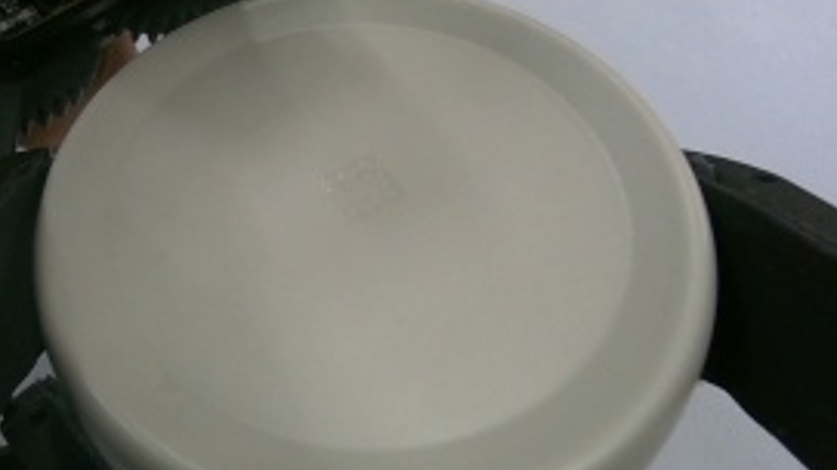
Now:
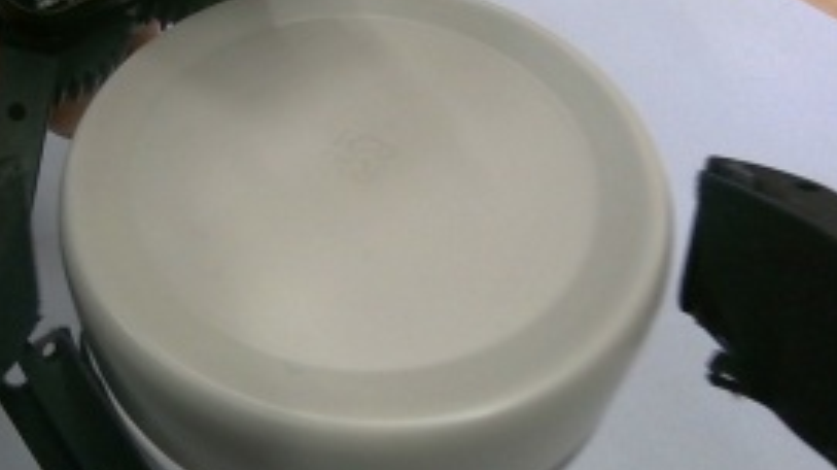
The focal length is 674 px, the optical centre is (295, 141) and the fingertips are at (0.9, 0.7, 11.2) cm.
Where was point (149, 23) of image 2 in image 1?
[120, 34]
